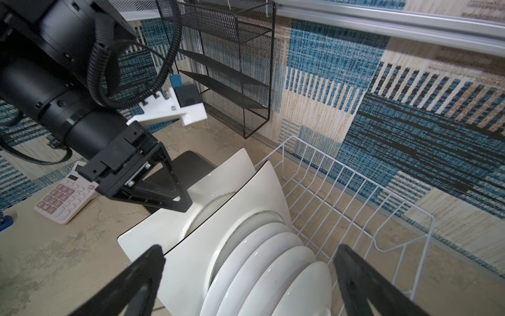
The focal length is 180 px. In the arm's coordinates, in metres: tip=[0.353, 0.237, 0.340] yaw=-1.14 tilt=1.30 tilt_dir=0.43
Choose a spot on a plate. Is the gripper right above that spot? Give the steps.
Plate: pixel (288, 266)
Where the gripper would land: below the image
Offset right in the image ≈ 0.055 m
Offset up in the image ≈ 0.045 m
Image right, in the arm's axes = (cos(yaw), sin(yaw)) = (cos(-1.14), sin(-1.14)) = (0.418, -0.909)
Image up, in the arm's axes = (-sin(yaw), cos(yaw)) = (0.909, 0.418)
Move = offset right · image right + offset up · image up = 0.055 · (0.418, -0.909) + 0.045 · (0.909, 0.418) = (0.064, -0.031) m
New position = tip + move = (0.353, 0.237) + (0.064, -0.031) = (0.417, 0.206) m
Length of the move = √(0.064² + (-0.031)²) = 0.071 m
Lined up (within 0.02 m)? 0.071 ≥ 0.02, so no
